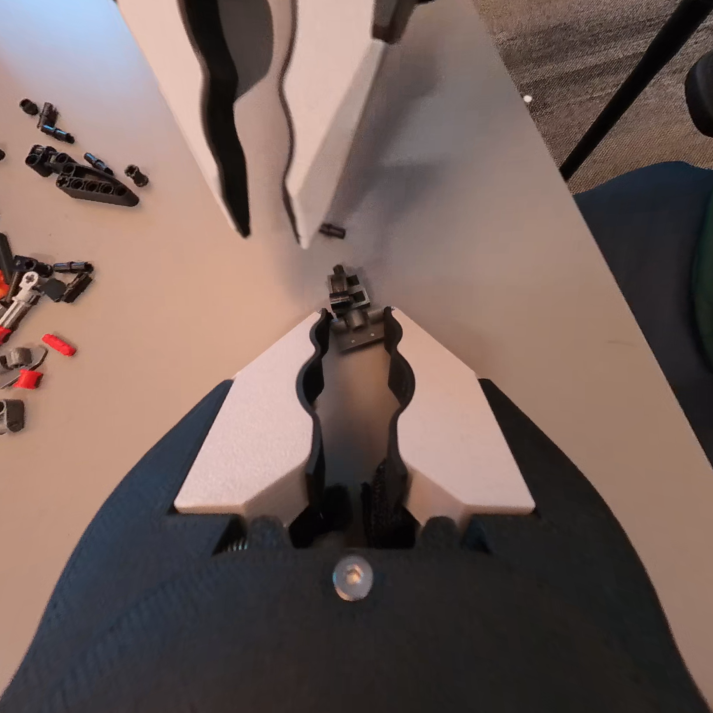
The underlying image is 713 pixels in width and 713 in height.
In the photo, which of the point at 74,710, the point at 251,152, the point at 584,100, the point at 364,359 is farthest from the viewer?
the point at 584,100

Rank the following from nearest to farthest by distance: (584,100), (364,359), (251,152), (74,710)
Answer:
(74,710) < (364,359) < (251,152) < (584,100)

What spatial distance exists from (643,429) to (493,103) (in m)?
0.17

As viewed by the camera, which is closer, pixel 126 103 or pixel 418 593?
pixel 418 593

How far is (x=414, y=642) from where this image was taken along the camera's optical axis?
4.4 centimetres

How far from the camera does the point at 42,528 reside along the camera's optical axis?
5.56 inches

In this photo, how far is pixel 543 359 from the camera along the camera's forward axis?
0.15 metres

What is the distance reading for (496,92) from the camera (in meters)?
0.17

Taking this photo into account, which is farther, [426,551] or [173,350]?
[173,350]

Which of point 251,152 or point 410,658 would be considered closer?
point 410,658

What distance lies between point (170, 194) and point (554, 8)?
1.65 m

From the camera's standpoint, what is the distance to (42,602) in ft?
0.45

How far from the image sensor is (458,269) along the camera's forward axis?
0.16 m

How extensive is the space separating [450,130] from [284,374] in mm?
162

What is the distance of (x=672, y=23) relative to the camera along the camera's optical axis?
392 mm

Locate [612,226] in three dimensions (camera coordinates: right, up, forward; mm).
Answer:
(199, 102, 257)

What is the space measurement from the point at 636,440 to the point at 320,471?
5.46 inches

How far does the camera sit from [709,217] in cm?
22.4

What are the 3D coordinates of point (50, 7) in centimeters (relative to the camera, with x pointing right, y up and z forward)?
(-19.0, 21.7, 19.8)

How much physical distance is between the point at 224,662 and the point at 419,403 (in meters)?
0.06

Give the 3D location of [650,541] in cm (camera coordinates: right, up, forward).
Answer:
(11.4, -7.2, 13.2)

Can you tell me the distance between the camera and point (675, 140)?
3.267 feet

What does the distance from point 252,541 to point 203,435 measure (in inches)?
1.17
